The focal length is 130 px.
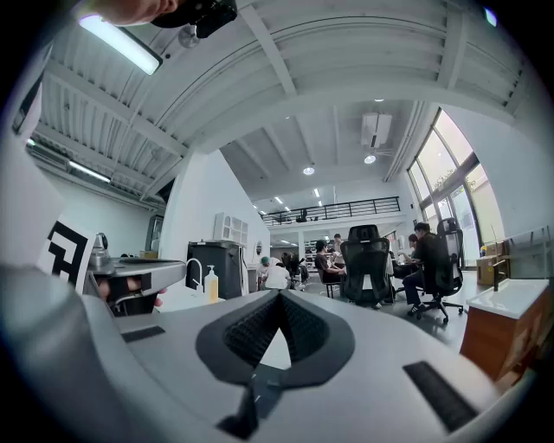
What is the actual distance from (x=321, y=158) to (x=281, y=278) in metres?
6.119

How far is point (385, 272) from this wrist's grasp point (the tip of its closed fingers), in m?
1.539

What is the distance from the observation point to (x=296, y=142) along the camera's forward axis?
17.521 feet

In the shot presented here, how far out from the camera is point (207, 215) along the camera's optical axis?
101.14 inches

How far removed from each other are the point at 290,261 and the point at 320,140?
5.276 metres

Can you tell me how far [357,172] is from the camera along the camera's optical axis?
5799mm

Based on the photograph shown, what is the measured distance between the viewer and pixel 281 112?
111.7 cm

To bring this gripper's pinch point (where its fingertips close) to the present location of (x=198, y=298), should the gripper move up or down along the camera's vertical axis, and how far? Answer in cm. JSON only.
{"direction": "down", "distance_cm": 56.1}

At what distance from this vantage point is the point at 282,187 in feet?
23.364

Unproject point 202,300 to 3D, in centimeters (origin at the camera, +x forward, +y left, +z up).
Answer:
(87.3, 62.0, -60.0)

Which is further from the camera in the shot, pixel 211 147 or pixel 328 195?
pixel 328 195

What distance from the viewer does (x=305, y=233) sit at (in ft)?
21.672

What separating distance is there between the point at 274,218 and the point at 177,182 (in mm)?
6017

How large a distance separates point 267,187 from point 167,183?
18.349 ft

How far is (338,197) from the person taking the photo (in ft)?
20.667

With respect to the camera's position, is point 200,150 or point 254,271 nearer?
point 200,150

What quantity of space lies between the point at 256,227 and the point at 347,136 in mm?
5361

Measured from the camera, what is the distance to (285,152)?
591.3 cm

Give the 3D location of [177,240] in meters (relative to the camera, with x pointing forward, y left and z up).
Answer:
(1.227, 1.136, -0.158)

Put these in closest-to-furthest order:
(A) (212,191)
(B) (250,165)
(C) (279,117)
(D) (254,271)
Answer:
(C) (279,117)
(A) (212,191)
(D) (254,271)
(B) (250,165)

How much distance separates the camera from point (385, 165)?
5217 millimetres

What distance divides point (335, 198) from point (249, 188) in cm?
498.5

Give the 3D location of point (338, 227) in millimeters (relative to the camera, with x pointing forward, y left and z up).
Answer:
(5754, -2750, -58)

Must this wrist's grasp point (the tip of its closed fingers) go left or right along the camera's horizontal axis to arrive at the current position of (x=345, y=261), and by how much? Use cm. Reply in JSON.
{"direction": "right", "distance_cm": 75.2}

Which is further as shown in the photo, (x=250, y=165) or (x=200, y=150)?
(x=250, y=165)

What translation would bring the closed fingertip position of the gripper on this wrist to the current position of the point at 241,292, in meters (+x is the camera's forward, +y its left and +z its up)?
(1.373, 0.469, -0.777)

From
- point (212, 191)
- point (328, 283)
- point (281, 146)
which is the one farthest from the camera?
point (281, 146)
